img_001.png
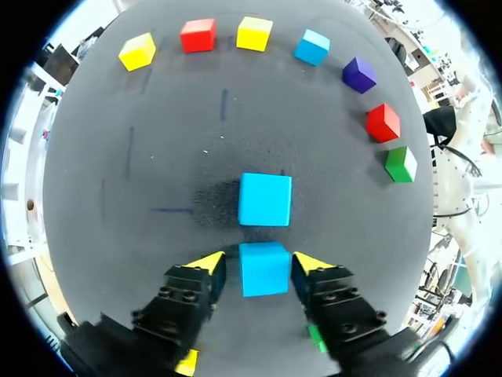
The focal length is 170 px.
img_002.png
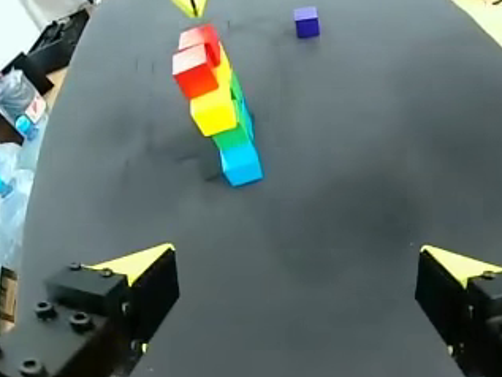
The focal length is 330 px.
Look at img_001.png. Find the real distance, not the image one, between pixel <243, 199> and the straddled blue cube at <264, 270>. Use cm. About 4.5 centimetres apart.
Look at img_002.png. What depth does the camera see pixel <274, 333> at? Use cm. It's 25.2 centimetres away.
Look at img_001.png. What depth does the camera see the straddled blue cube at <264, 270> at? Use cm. Estimated at 9.4 centimetres.
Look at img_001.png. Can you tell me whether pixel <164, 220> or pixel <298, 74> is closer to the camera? Going with pixel <164, 220>.
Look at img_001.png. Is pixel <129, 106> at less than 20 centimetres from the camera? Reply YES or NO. YES.
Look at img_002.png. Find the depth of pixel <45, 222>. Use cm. 38.2 centimetres from the camera.
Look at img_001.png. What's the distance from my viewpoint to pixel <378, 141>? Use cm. Around 14.8 centimetres.
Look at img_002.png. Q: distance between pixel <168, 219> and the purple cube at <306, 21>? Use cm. My estimate is 29.5 centimetres.
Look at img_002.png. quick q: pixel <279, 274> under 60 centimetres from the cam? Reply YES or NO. YES.
